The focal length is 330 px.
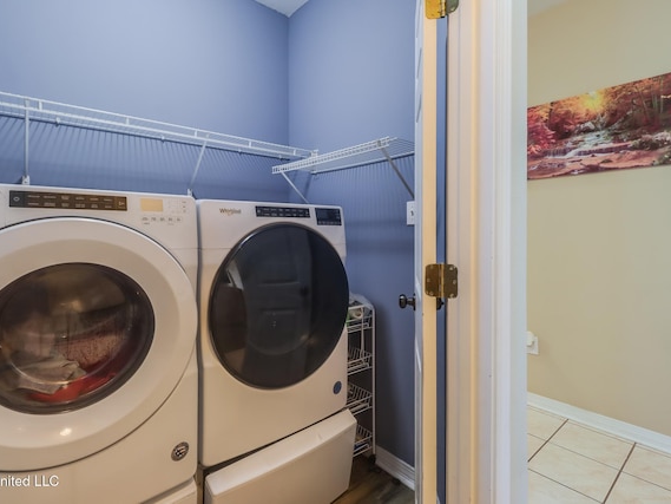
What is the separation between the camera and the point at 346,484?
1.40m

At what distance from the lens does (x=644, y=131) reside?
1714 mm

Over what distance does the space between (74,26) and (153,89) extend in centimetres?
37

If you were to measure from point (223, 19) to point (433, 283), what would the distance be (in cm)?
201

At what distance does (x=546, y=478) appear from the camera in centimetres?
155

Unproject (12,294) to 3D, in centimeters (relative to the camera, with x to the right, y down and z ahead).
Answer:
(-83, 11, 83)

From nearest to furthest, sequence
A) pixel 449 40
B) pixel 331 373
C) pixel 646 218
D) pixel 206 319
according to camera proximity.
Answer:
pixel 449 40 < pixel 206 319 < pixel 331 373 < pixel 646 218

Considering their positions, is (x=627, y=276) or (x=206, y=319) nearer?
(x=206, y=319)

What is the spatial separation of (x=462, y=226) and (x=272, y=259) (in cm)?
68

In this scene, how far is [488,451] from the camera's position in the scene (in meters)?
0.81

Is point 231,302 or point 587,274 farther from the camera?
point 587,274

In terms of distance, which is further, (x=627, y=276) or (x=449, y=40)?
(x=627, y=276)

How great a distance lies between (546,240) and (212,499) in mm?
2169

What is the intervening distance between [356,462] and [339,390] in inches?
20.2

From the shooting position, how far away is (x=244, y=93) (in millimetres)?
2012

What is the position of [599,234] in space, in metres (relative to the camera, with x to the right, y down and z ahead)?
(1.49, -0.10, 1.87)

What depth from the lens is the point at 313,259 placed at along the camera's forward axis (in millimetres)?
1311

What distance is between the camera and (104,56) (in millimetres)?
1558

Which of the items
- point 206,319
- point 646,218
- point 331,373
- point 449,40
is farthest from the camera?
point 646,218

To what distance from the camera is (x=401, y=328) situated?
1.54 metres

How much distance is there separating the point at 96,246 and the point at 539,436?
2309mm

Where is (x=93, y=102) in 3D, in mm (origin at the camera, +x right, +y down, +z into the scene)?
(-1140, -706, 1533)

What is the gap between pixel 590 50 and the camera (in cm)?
188
